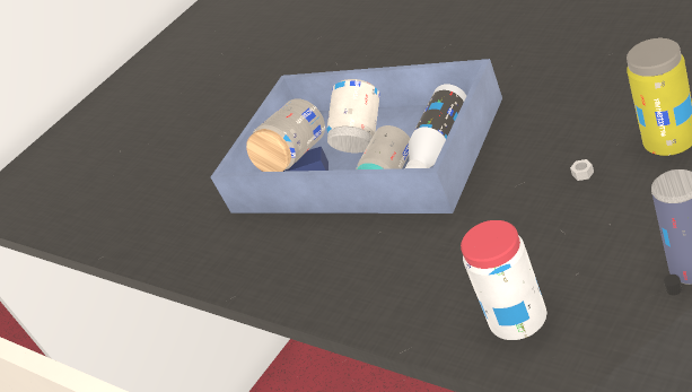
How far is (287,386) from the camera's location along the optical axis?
2490mm

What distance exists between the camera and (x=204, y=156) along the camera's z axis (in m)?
1.668

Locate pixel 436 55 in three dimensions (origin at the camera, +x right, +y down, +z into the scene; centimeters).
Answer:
(15.6, -24.2, 164.7)

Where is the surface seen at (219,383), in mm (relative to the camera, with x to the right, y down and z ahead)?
(-319, 473, 2443)

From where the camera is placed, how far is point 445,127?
1397 mm

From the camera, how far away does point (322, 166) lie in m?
1.472

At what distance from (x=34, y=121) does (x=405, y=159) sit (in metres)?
0.892

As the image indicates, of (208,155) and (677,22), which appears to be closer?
(677,22)

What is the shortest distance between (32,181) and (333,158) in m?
0.647

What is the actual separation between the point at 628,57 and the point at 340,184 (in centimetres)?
43.4

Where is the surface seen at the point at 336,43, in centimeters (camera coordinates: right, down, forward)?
(-1.7, -28.9, 181.0)

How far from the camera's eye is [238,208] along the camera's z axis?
149.2 centimetres

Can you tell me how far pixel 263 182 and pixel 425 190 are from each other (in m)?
0.260

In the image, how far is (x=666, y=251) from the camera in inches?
41.60

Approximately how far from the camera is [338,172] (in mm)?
1353

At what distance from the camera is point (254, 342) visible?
251.8 cm

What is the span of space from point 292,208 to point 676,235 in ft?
1.991

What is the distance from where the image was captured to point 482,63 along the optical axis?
4.699ft

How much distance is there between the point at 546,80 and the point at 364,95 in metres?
0.289
